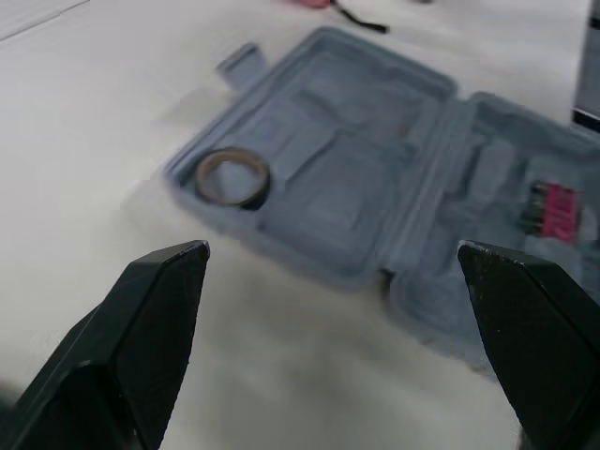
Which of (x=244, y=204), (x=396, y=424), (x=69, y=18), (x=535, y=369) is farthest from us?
(x=69, y=18)

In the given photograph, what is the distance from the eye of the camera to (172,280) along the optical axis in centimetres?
7.8

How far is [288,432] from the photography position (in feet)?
0.474

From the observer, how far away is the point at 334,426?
5.84 inches

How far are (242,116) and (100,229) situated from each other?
10.5cm

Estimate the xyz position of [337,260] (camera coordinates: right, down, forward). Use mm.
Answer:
(18, 18, 187)

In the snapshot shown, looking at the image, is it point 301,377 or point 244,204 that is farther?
point 244,204

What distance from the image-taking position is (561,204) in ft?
0.728

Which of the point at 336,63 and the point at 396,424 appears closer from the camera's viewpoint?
the point at 396,424

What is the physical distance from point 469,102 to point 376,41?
112 mm

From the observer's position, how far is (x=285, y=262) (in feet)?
0.591

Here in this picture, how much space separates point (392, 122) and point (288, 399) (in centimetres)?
18.8

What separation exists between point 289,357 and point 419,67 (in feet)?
0.769

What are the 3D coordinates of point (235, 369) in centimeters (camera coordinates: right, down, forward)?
(-2.7, 6.1, 15.5)

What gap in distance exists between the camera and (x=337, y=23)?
0.336 metres

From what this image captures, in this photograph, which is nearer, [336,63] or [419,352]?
[419,352]

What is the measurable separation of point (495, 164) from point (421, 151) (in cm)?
4.9

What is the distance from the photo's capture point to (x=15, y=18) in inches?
10.80

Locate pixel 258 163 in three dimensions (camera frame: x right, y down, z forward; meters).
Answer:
(-0.024, -0.035, 0.210)

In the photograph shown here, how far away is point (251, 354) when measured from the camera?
0.522 ft

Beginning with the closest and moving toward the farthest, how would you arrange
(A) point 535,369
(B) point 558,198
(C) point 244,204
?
(A) point 535,369
(C) point 244,204
(B) point 558,198

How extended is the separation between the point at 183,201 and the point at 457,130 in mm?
179

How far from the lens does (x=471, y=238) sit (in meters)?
0.208
